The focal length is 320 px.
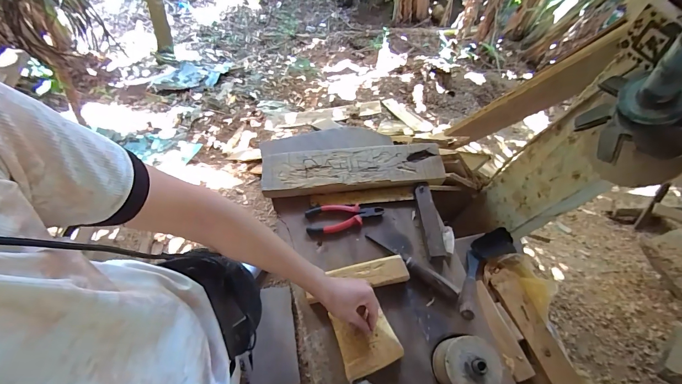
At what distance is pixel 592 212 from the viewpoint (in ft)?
6.757

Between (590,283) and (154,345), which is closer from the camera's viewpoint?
(154,345)

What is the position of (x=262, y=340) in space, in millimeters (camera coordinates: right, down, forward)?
(-315, 599, 1298)

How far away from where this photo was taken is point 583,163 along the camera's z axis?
62.4 cm

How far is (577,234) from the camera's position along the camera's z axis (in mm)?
1917

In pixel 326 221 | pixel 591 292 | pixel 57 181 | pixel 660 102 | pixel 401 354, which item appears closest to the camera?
pixel 57 181

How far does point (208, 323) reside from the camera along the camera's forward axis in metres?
0.463

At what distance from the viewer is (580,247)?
1.777 meters

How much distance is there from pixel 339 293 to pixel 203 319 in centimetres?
21.9

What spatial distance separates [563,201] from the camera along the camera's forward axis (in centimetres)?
69.5

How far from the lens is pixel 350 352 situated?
604 mm

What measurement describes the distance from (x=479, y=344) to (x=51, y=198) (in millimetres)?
656

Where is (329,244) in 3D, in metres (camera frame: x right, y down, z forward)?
(-0.028, 0.122, 0.751)

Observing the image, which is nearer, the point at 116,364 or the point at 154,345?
the point at 116,364

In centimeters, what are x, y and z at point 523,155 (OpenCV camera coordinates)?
(43.6, -8.6, 77.1)

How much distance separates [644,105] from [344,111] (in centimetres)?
240.3

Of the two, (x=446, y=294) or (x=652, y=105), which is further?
(x=446, y=294)

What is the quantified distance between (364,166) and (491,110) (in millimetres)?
405

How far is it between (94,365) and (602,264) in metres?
2.139

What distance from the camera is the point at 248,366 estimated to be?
123.5 cm

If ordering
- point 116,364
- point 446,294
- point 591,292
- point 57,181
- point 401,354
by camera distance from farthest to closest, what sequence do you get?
point 591,292
point 446,294
point 401,354
point 116,364
point 57,181

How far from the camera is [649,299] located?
1.587 m

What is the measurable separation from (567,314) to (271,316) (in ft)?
4.410
